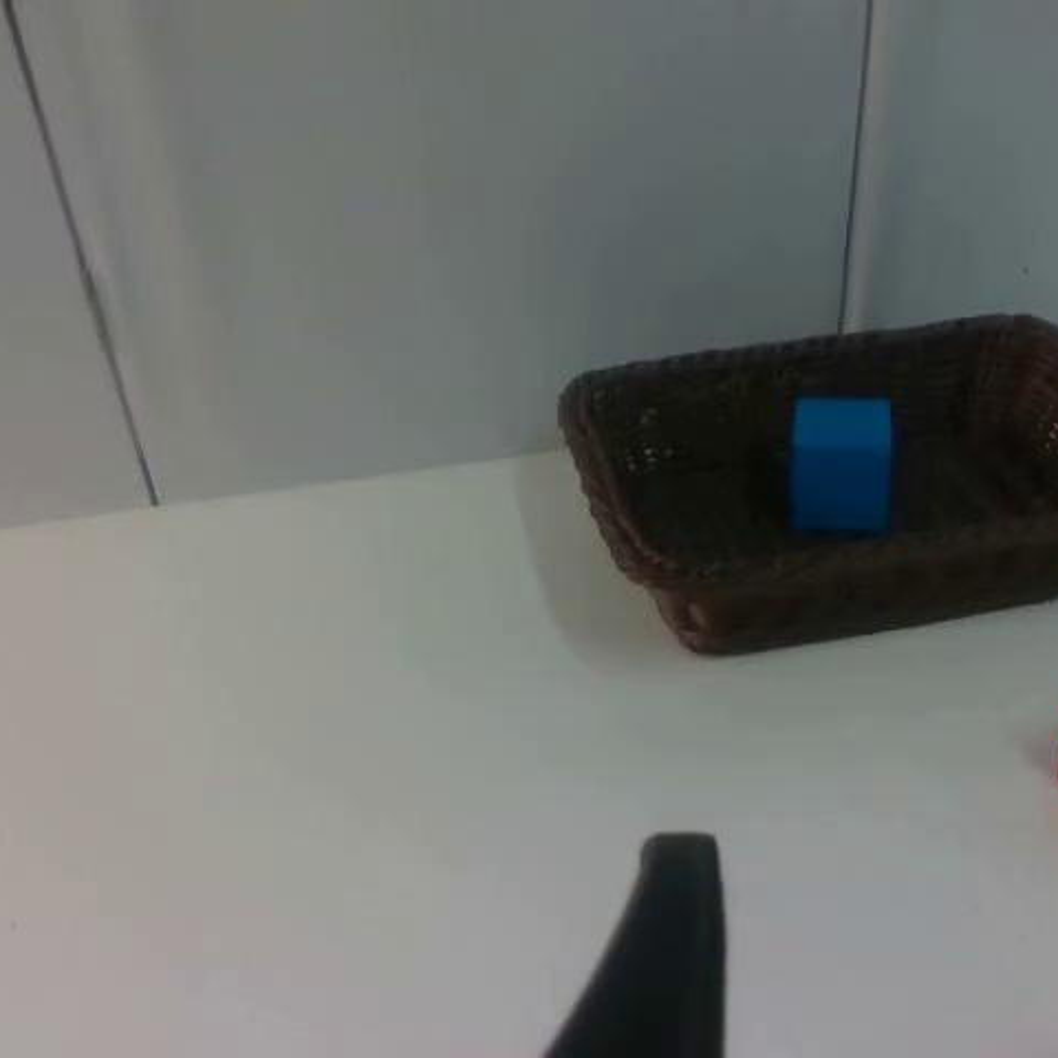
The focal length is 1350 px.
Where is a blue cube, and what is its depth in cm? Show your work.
Location: (838, 430)
Endpoints: (792, 465), (891, 465)
Apparent size = 891 − 792 = 99 px
Physical size ≈ 4.8 cm
Depth = focal length × physical size / apparent size = 1350 × 4.8 / 99 = 65.5 cm
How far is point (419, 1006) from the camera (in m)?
0.502
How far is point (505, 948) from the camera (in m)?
0.521
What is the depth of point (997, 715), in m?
0.616
